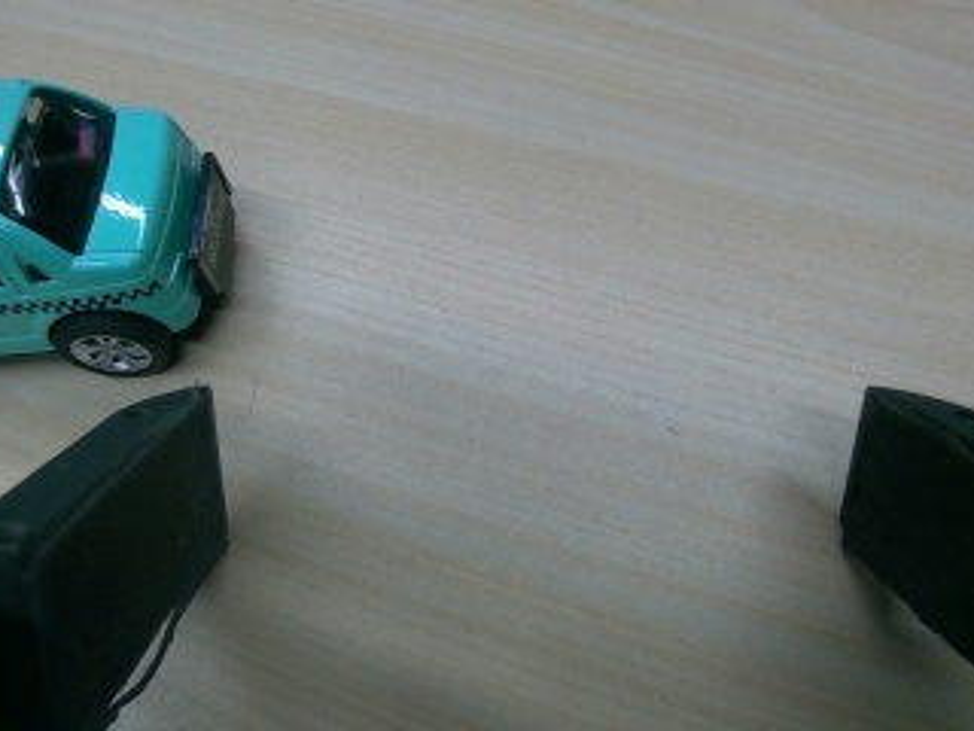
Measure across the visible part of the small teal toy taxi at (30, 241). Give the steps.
True span ≈ 4.0 cm
Edges: (30, 80), (30, 351)
Span in pixels = 351 − 80 = 271 px
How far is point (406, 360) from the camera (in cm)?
11.1
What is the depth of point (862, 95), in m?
0.14
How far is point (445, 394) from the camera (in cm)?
10.8
